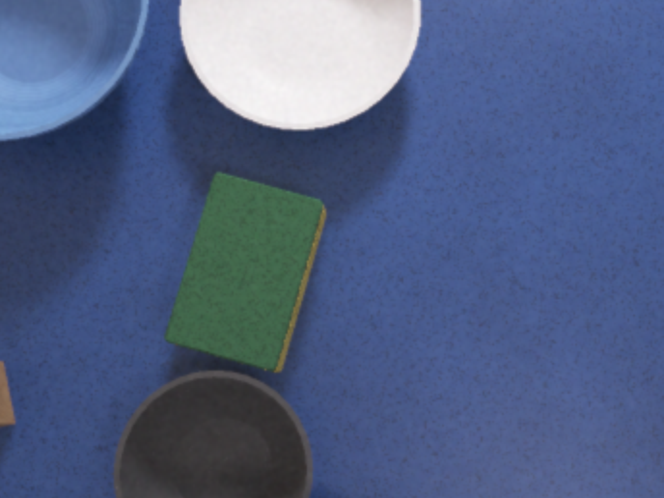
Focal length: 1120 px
The distance between the lens and point (203, 12) is 582 mm.
The distance between the lens and the bowl at (2, 0) is 604 mm.
The distance between the lens and point (331, 91) is 585 mm.
The distance between the lens and point (226, 475) is 563 mm.
